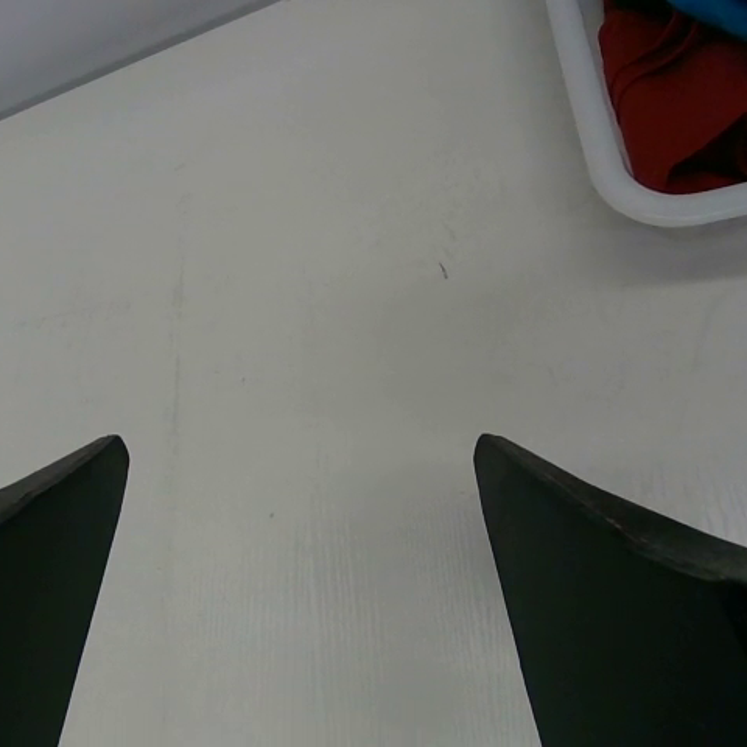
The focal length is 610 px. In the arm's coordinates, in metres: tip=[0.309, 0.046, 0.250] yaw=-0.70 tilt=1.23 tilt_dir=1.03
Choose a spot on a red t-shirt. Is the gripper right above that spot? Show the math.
Red t-shirt: pixel (699, 109)
Where the gripper would land: (481, 514)
Error right in the image ≈ 0.128 m
Error up in the image ≈ 0.156 m
Image right, in the arm's axes = (cos(yaw), sin(yaw)) = (cos(-0.70), sin(-0.70)) = (0.765, -0.644)
Image up, in the arm's axes = (-sin(yaw), cos(yaw)) = (0.644, 0.765)
Move = error right × image right + error up × image up = 0.128 × (0.765, -0.644) + 0.156 × (0.644, 0.765) = (0.198, 0.037) m
New position = tip + move = (0.309, 0.046) + (0.198, 0.037) = (0.507, 0.083) m
Distance to move = √(0.198² + 0.037²) = 0.201 m
Lined up (within 0.02 m)? 0.201 ≥ 0.02, so no
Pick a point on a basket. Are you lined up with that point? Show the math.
Basket: pixel (582, 94)
Where the gripper would land: (481, 514)
Error right in the image ≈ 0.084 m
Error up in the image ≈ 0.181 m
Image right, in the arm's axes = (cos(yaw), sin(yaw)) = (cos(-0.70), sin(-0.70)) = (0.765, -0.644)
Image up, in the arm's axes = (-sin(yaw), cos(yaw)) = (0.644, 0.765)
Move = error right × image right + error up × image up = 0.084 × (0.765, -0.644) + 0.181 × (0.644, 0.765) = (0.181, 0.084) m
New position = tip + move = (0.309, 0.046) + (0.181, 0.084) = (0.490, 0.130) m
Distance to move = √(0.181² + 0.084²) = 0.200 m
Lined up (within 0.02 m)? 0.200 ≥ 0.02, so no
